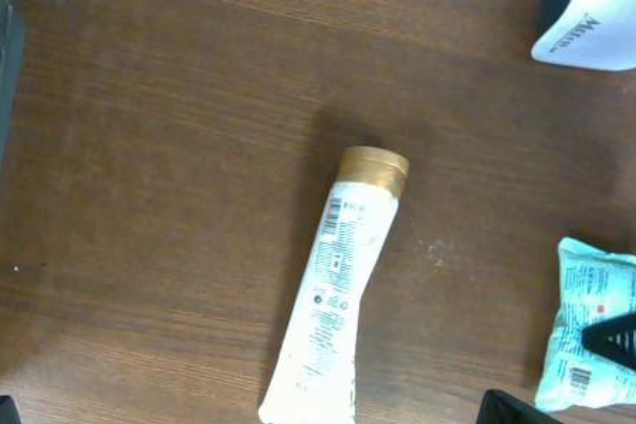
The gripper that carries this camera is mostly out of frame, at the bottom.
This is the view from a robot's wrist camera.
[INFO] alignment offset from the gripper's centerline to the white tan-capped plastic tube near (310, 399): 41 mm right, then 161 mm down
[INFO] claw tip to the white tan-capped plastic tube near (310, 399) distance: 242 mm
